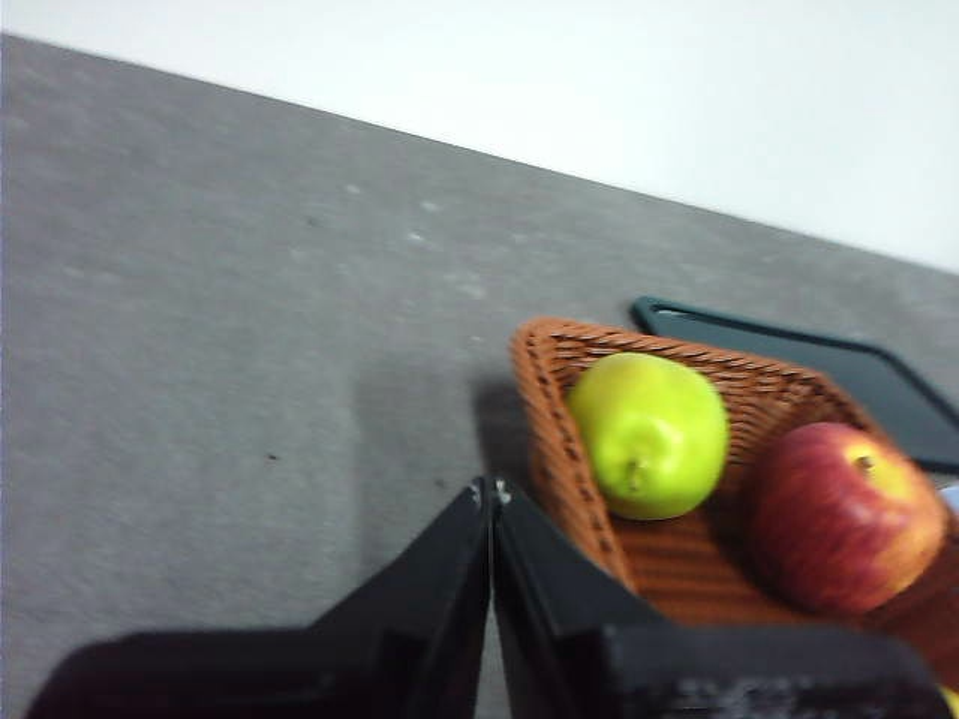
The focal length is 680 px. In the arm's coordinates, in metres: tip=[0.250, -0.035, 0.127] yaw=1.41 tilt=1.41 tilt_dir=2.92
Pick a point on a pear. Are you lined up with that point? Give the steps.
Pear: pixel (648, 435)
Going straight down, the gripper lands: below the image
Offset right in the image ≈ 0.077 m
Offset up in the image ≈ 0.108 m
Image right, in the arm's axes = (cos(yaw), sin(yaw)) = (cos(1.41), sin(1.41)) = (0.160, 0.987)
Image up, in the arm's axes = (-sin(yaw), cos(yaw)) = (-0.987, 0.160)
Move = offset right · image right + offset up · image up = 0.077 · (0.160, 0.987) + 0.108 · (-0.987, 0.160) = (-0.094, 0.093) m
New position = tip + move = (0.250, -0.035) + (-0.094, 0.093) = (0.156, 0.058) m
Distance to move = √((-0.094)² + 0.093²) = 0.132 m
Lined up (within 0.02 m)? 0.132 ≥ 0.02, so no
